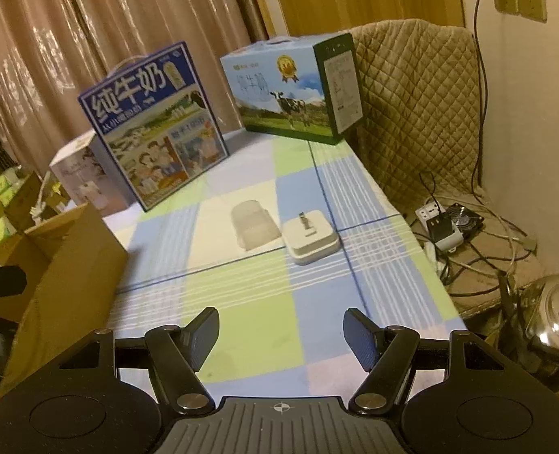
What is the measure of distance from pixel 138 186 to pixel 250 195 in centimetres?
23.4

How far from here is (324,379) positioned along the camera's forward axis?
0.861ft

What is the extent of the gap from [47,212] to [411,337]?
1.495m

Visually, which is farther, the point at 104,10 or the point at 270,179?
the point at 104,10

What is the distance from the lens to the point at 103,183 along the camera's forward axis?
0.578 m

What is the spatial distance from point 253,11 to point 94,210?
1.259 meters

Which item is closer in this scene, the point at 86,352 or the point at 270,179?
the point at 86,352

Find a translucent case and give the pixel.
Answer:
(254, 224)

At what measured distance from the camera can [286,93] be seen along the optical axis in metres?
0.560

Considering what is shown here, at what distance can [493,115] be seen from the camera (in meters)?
0.649

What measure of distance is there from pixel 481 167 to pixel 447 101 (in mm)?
260

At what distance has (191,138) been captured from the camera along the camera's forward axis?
0.587m

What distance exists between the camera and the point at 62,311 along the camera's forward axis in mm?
311

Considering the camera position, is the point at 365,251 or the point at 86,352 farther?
the point at 365,251

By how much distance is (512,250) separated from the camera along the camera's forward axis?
62.4cm

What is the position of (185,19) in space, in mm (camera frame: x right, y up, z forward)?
(-459, 1022, 1180)

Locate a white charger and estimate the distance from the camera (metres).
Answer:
(311, 240), 0.367 metres

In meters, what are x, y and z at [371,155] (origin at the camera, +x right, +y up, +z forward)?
(0.237, 0.186, 0.750)

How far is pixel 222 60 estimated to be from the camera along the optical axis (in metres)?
0.612
